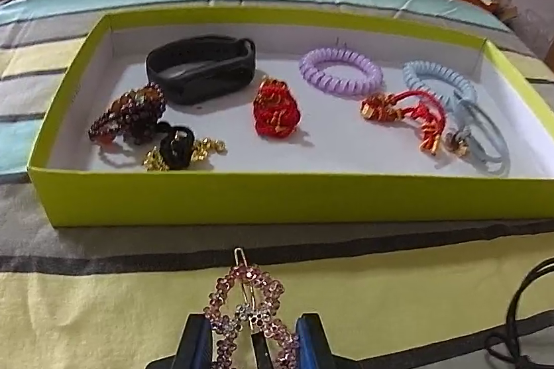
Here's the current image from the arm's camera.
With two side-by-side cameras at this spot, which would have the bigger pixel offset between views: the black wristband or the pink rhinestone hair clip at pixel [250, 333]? the pink rhinestone hair clip
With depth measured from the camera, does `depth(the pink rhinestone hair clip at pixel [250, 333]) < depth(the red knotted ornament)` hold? yes
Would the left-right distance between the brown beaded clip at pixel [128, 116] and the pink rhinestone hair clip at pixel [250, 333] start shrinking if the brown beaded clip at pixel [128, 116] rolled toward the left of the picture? no
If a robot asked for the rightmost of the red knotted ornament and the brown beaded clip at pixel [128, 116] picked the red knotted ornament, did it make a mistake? no
